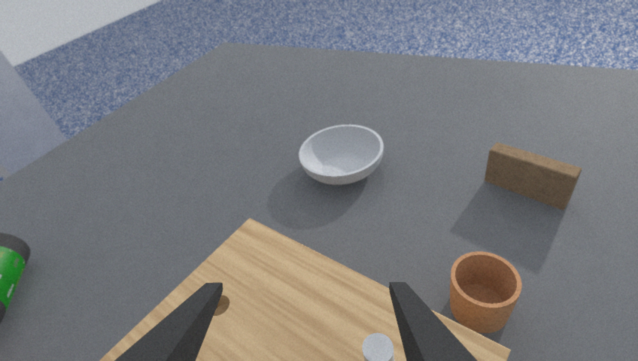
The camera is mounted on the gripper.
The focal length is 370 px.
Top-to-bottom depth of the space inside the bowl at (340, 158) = 0.022 m
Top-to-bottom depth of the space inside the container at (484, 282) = 0.031 m
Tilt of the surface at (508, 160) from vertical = 1°
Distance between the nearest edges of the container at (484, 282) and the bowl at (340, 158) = 0.119 m
